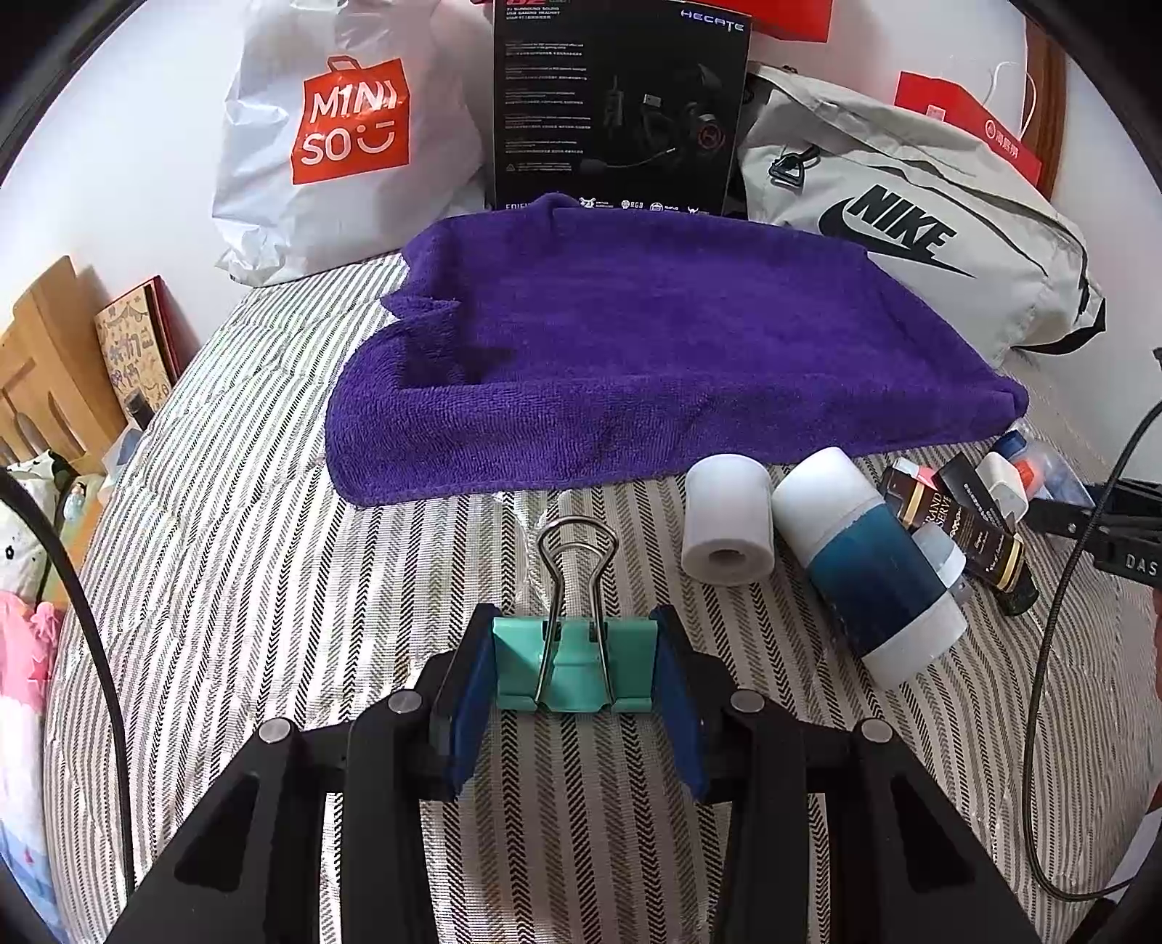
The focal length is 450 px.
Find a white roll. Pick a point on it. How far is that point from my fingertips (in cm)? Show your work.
Where the fingertips would meet: pixel (574, 620), depth ~ 13.1 cm
White roll: pixel (727, 520), depth ~ 12.1 cm
Forward = object depth - fingertip depth = 12.1 - 13.1 = -1.0 cm
Right of the fingertips ~ 4.3 cm
Down from the fingertips ~ -3.0 cm
Total distance = sqrt(forward**2 + right**2 + down**2) = sqrt((-1.0)**2 + 4.3**2 + (-3.0)**2) = 5.3 cm
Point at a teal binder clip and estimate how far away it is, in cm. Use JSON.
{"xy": [632, 665], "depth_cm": 10.5}
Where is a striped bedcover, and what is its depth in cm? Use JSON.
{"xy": [240, 582], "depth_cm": 12.4}
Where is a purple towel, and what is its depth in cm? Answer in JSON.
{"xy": [654, 342], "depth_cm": 20.5}
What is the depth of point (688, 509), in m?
0.134
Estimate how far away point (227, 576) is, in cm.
12.6
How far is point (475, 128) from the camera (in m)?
0.255
